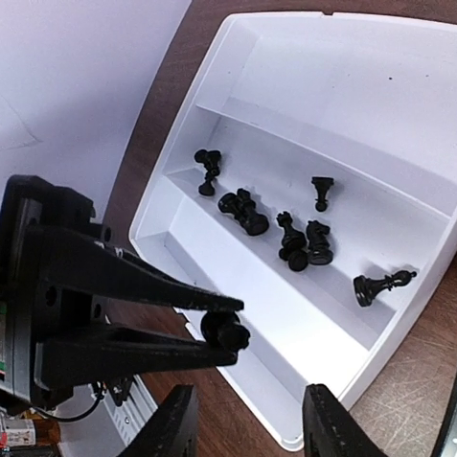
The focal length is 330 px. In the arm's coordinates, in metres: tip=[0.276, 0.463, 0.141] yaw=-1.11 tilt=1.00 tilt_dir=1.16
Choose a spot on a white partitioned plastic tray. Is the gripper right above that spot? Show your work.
White partitioned plastic tray: pixel (396, 107)
Where the gripper would land: (364, 365)
Gap right in the picture ≈ 0.030 m
Gap up in the picture ≈ 0.157 m
Picture right, in the arm's axes = (cos(yaw), sin(yaw)) = (cos(-1.11), sin(-1.11)) = (0.445, -0.896)
Picture up, in the arm's axes = (-sin(yaw), cos(yaw)) = (0.896, 0.445)
Move = gap right · picture right + gap up · picture up = 0.030 · (0.445, -0.896) + 0.157 · (0.896, 0.445) = (0.154, 0.043) m
Goal = tip + move = (0.276, 0.463) + (0.154, 0.043) = (0.430, 0.506) m
Distance to move = √(0.154² + 0.043²) = 0.160 m
Lined up (within 0.02 m)? 0.160 ≥ 0.02, so no
